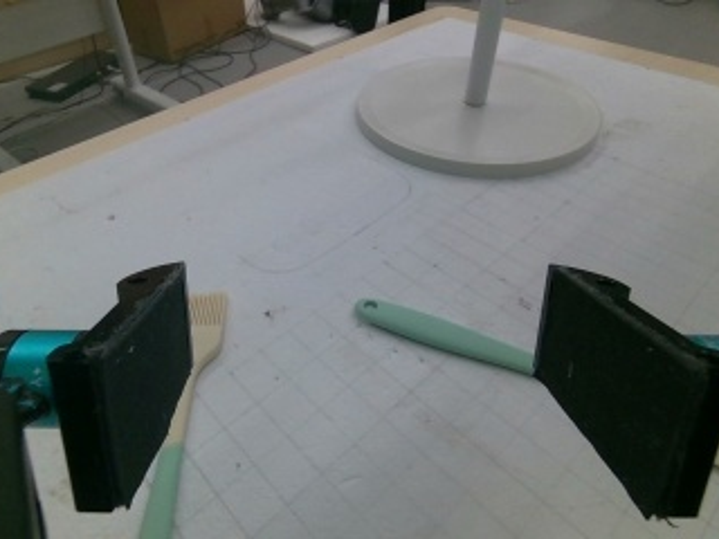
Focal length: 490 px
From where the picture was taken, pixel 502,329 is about two hundred seventy-four millimetres away.
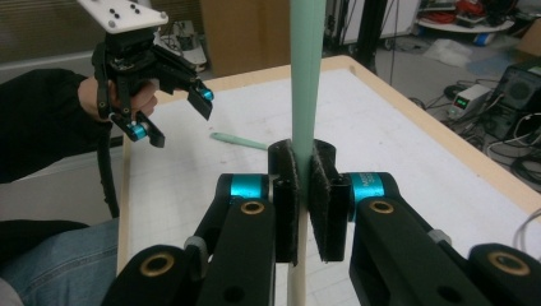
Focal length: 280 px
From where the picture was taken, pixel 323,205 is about eighty-two millimetres away.
